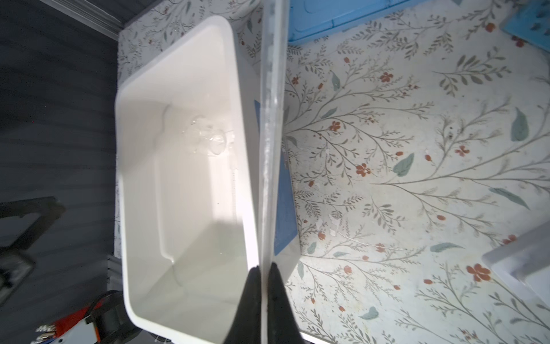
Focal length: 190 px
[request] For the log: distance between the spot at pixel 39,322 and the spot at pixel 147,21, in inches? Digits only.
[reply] 33.1
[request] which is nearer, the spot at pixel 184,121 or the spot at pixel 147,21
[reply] spot at pixel 184,121
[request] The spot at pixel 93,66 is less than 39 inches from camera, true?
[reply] Yes.
